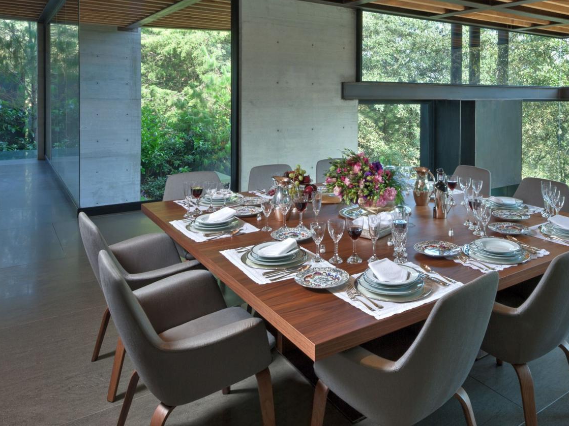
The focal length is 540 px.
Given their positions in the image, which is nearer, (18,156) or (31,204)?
(31,204)

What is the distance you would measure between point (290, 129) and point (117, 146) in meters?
1.98

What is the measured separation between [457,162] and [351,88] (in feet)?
6.32

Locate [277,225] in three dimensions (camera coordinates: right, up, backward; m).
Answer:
(-0.03, -0.07, -2.87)

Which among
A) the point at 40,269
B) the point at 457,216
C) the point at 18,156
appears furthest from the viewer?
the point at 18,156

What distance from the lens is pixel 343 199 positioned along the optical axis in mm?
2791

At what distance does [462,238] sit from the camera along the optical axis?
2.56 meters

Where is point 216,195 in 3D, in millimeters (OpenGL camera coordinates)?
(-417, 105, -3558)

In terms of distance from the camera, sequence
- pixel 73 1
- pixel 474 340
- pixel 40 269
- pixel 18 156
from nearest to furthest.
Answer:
pixel 474 340 < pixel 40 269 < pixel 73 1 < pixel 18 156

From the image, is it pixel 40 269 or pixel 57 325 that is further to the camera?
pixel 40 269

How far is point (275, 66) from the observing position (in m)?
6.32

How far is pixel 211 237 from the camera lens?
2671mm

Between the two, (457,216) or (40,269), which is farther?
(40,269)

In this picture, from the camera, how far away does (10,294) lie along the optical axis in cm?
393

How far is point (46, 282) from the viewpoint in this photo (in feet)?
13.7

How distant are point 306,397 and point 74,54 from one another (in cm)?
554

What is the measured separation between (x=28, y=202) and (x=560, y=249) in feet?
21.5

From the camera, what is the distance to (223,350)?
1.80 meters

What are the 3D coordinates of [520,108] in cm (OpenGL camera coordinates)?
(349, 155, -769)

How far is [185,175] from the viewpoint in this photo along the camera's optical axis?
13.0 feet

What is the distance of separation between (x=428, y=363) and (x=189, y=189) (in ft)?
8.33

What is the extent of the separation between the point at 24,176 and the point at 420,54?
255 inches

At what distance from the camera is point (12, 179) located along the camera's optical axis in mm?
9052
